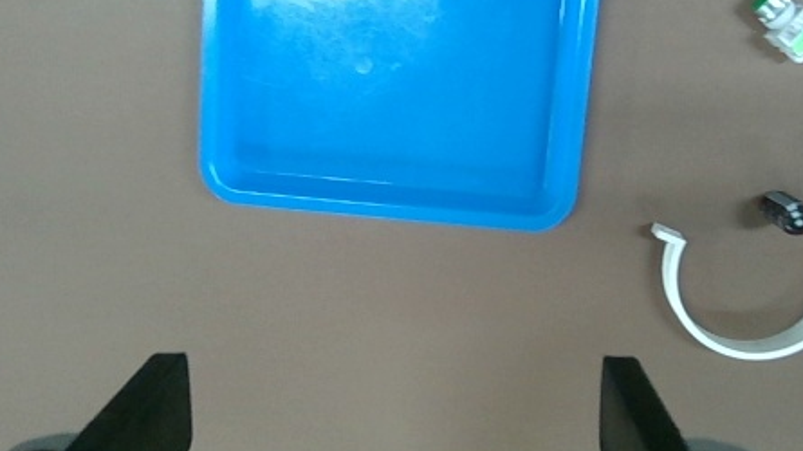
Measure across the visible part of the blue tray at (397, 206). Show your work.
Physical size ≈ 33.3 cm
Edge pixels: (203, 47), (591, 80)
Size in the image = √((591 - 203)² + (80 - 47)²) = 389 px
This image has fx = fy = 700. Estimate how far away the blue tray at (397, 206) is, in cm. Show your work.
Depth = focal length · physical size / size in the image = 700 · 33.3 / 389 = 59.9 cm
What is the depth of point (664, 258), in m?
0.62
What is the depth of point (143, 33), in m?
0.63
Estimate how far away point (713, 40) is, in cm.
60.7
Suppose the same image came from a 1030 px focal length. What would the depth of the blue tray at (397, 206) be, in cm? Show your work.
Depth = focal length · physical size / size in the image = 1030 · 33.3 / 389 = 88.2 cm
